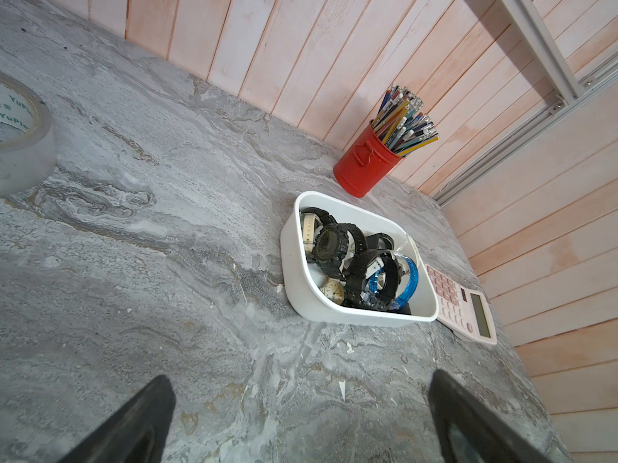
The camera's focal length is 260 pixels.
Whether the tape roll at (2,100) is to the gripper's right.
no
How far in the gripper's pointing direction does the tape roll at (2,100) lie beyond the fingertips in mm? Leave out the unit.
198
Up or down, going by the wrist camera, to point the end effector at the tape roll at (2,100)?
up
